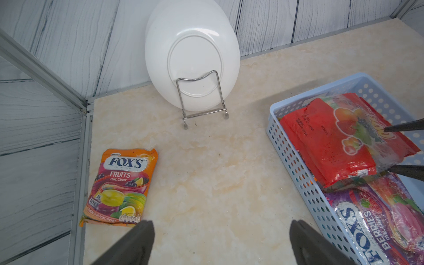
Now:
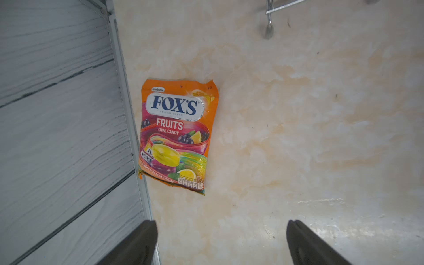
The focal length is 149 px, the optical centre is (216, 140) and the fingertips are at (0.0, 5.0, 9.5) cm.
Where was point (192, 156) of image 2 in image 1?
[135, 195]
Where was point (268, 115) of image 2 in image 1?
[187, 166]
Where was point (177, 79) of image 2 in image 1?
[131, 148]
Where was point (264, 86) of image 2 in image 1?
[184, 151]
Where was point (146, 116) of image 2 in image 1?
[102, 170]
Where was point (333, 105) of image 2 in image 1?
[218, 158]
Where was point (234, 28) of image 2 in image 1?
[169, 124]
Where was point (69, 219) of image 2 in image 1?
out of view
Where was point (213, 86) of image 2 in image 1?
[155, 151]
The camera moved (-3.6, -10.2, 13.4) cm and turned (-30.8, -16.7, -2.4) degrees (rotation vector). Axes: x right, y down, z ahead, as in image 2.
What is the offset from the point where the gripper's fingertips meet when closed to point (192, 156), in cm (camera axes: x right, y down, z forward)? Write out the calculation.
Match in image 1: (135, 195)
Lens distortion: small
Without the rotation = (135, 195) rotated by (30.8, 16.7, 2.4) degrees = (187, 108)
Parallax in y = 108 - 156 = -48 px
Pixels from centre = 108 - 140 = -32 px
Depth = (focal length × move down - pixels from centre × move ahead) / parallax = (149 × (-10.2) - (-32) × 13.4) / (-48) = (-1519.8 - (-428.8)) / (-48) = -1091 / (-48) = 22.7 cm
Right of the camera = (x - centre x) × depth / focal length = (192 - 216) × 22.7 / 149 = -3.7 cm
Down from the camera = (y - centre y) × depth / focal length = (156 - 140) × 22.7 / 149 = 2.4 cm
Offset = (right, down, depth) - fingertips = (-3.7, 2.4, 22.7) - (0.0, 5.0, 9.5) = (-3.7, -2.6, 13.2) cm
Between the fingers? no
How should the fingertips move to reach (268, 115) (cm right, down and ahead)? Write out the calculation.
Match in image 1: (187, 166)
Lens distortion: small
Without the rotation = (187, 166) rotated by (30.8, 16.7, 2.4) degrees = (232, 82)
Parallax in x = 232 - 268 = -36 px
Pixels from centre = 232 - 216 = 16 px
Depth = (focal length × move right - pixels from centre × move ahead) / parallax = (149 × (-3.6) - 16 × 13.4) / (-36) = (-536.4 - 214.4) / (-36) = -750.8 / (-36) = 20.9 cm
Right of the camera ≈ 7.2 cm
Down from the camera ≈ -3.2 cm
Offset = (right, down, depth) - fingertips = (7.2, -3.2, 20.9) - (0.0, 5.0, 9.5) = (7.2, -8.2, 11.4) cm
Between the fingers? no
